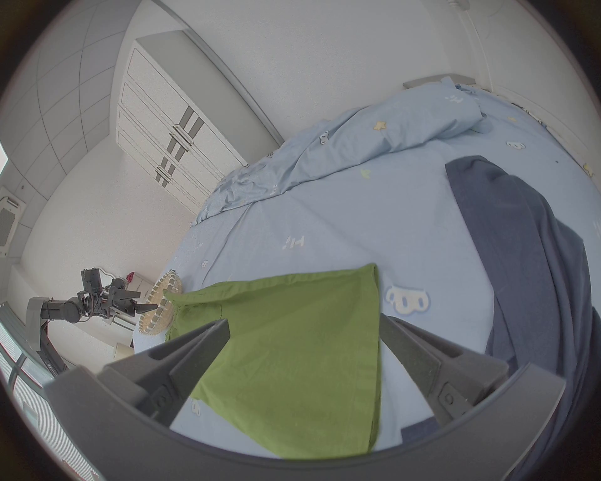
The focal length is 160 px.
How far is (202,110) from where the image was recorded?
836 mm

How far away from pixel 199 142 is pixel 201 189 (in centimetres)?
66.1

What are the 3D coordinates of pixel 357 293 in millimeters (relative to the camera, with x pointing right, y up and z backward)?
(72, -66, -192)

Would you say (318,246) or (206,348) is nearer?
(206,348)

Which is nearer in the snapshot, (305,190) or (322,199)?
(322,199)

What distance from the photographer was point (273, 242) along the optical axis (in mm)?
376

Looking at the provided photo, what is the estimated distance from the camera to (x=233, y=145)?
3.472 feet

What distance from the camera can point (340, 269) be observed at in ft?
0.777

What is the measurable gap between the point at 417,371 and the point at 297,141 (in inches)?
28.28

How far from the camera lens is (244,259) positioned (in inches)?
15.73

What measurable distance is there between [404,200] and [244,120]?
1465mm

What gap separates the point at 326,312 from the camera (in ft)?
0.651

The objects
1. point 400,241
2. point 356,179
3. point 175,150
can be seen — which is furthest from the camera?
point 175,150

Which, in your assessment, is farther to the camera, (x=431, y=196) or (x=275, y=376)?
(x=431, y=196)

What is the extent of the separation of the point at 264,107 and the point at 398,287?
1653 mm

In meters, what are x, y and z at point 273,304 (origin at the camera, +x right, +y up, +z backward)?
(-0.042, -0.101, -0.247)

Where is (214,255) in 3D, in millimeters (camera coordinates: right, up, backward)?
(-296, -51, -525)

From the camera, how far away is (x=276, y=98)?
1.089 m

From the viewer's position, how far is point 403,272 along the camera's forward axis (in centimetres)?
18.1

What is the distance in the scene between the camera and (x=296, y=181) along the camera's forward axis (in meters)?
0.474

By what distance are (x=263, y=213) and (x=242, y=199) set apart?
23.5 cm

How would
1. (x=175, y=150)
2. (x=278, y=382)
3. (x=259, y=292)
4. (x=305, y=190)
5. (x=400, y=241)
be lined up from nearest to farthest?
1. (x=278, y=382)
2. (x=400, y=241)
3. (x=259, y=292)
4. (x=305, y=190)
5. (x=175, y=150)

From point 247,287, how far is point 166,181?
7.534 feet
